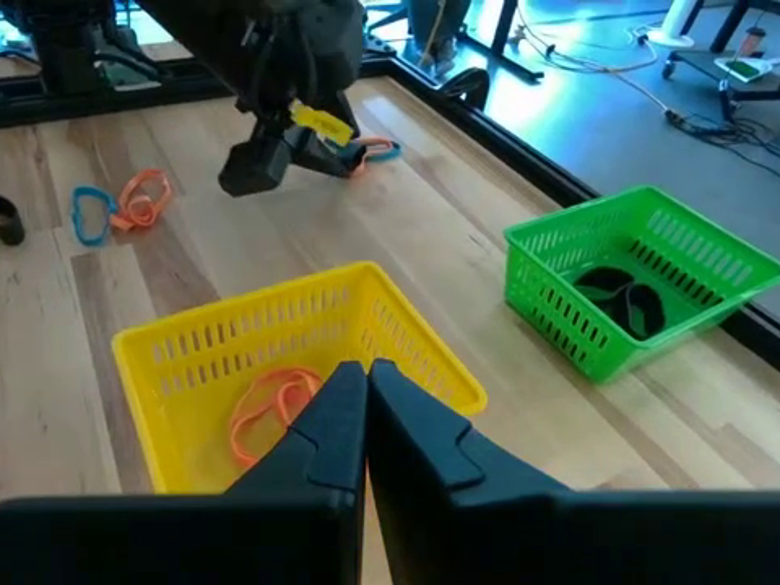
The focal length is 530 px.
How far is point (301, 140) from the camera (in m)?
0.388
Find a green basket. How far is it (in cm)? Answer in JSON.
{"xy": [632, 233], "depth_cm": 41.0}
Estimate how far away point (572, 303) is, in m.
0.314
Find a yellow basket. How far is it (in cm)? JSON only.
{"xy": [330, 317], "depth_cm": 32.0}
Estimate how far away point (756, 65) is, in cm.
271.1
